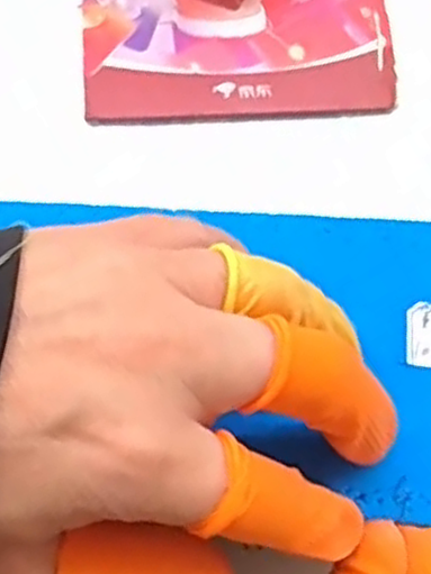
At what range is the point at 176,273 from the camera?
16.7 cm

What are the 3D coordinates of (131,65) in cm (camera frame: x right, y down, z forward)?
(-2.6, -6.7, 24.8)

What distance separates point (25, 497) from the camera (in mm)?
146

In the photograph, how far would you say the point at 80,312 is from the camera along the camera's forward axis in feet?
0.513

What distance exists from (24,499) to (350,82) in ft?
0.535

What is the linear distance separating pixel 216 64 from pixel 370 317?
9.3 centimetres

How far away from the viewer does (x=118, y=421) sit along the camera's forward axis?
0.479 ft

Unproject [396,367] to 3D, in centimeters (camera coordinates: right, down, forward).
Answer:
(4.6, 2.1, 21.0)

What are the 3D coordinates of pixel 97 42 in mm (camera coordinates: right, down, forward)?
(-37, -74, 250)

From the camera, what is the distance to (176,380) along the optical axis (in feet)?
0.507

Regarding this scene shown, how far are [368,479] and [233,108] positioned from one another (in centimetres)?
11.6

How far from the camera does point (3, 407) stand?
0.145 metres

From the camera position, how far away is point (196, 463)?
0.496 ft

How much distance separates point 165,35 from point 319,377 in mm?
136

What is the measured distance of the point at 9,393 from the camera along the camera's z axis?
146 mm

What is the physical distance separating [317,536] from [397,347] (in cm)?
5.9

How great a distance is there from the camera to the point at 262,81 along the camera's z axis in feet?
0.816
